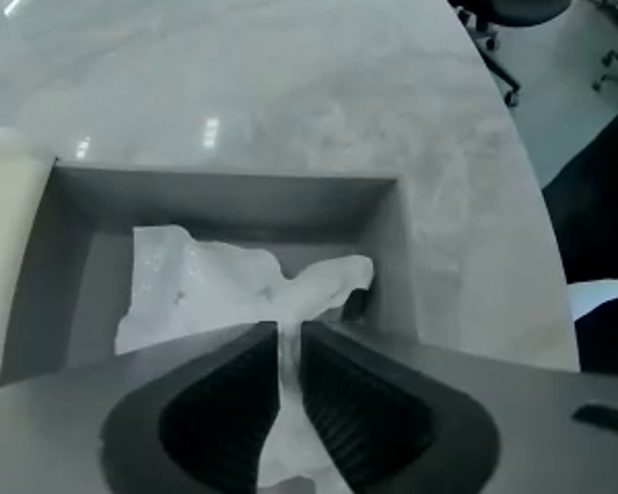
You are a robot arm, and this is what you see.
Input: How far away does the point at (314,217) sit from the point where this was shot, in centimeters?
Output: Around 13.9 cm
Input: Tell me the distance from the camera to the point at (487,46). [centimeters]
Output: Around 97.2 cm
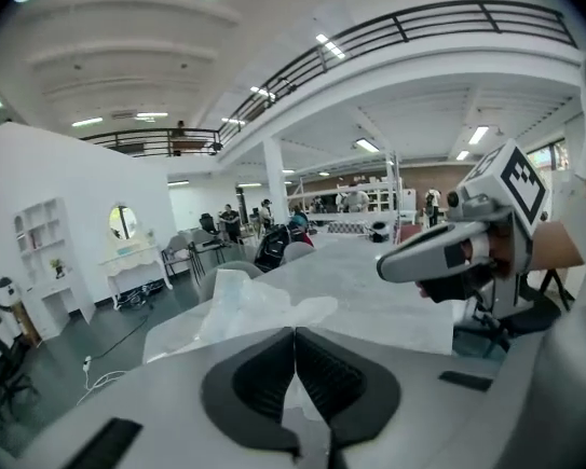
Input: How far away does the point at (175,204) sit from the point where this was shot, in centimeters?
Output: Around 458.5 cm
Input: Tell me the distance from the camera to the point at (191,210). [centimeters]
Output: Around 496.1 cm
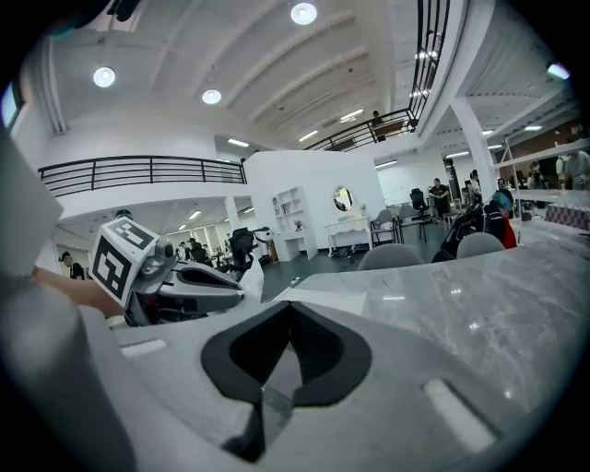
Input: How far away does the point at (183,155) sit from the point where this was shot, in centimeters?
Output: Around 334.9 cm
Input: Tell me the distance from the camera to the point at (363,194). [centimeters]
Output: Around 294.5 cm
